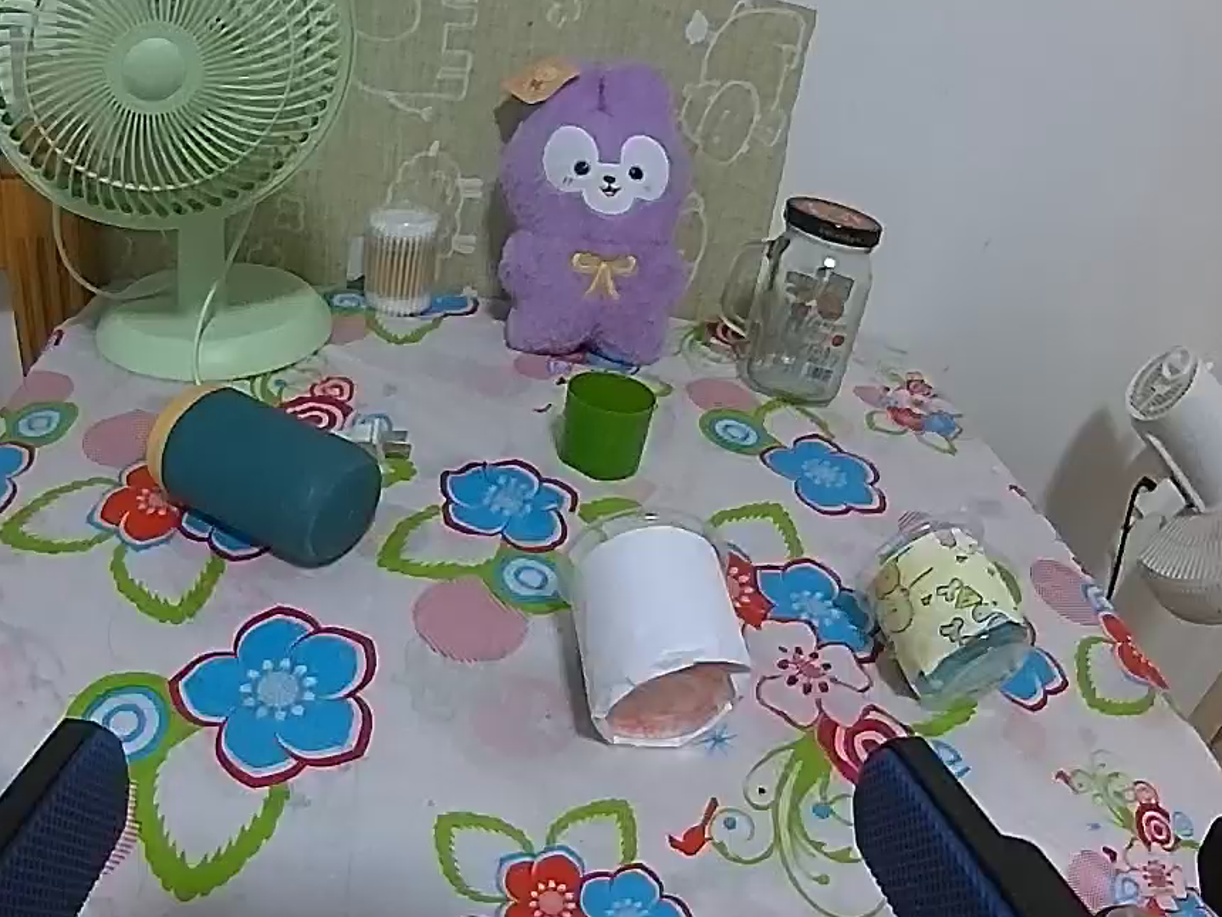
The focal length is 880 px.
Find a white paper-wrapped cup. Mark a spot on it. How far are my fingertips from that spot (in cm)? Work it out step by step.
Where the fingertips would meet: pixel (484, 706), depth: about 13.1 cm
White paper-wrapped cup: pixel (655, 613), depth: about 32.9 cm
Ahead = object depth - fingertip depth = 32.9 - 13.1 = 19.8 cm
Right of the fingertips: about 6.5 cm
Down from the fingertips: about 1.7 cm
Distance = sqrt(ahead^2 + right^2 + down^2) = sqrt(19.8^2 + 6.5^2 + 1.7^2) = 20.9 cm
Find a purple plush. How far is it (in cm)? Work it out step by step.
Pixel: (600, 164)
Opposite edges: (508, 212), (677, 214)
Size in the image = sqrt((677 - 508)^2 + (214 - 212)^2) = 169 px
Actual size: about 12.4 cm
Distance = focal length * actual size / size in the image = 880 * 12.4 / 169 = 64.6 cm
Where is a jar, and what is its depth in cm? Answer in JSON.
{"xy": [813, 285], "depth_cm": 58.0}
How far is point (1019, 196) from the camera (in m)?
0.68
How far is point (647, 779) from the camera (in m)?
0.33
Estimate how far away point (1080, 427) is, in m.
0.83
